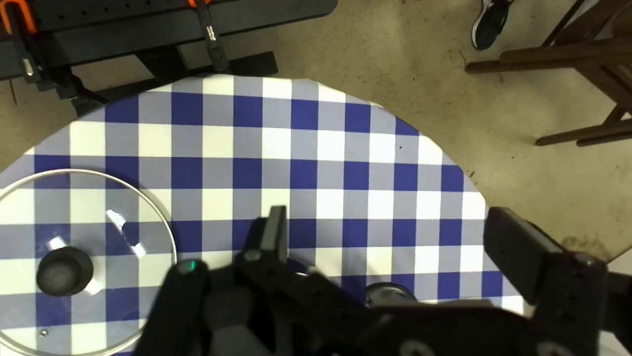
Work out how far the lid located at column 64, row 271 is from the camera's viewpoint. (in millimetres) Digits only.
421
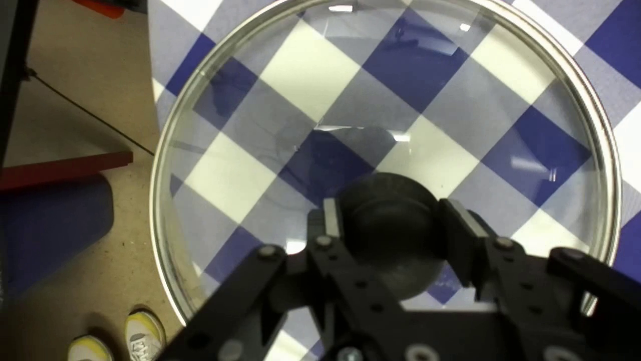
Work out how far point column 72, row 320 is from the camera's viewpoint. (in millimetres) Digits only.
1161
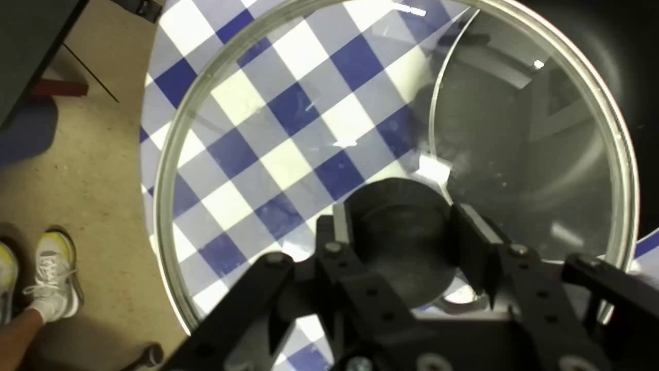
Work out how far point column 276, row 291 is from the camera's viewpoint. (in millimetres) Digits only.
106
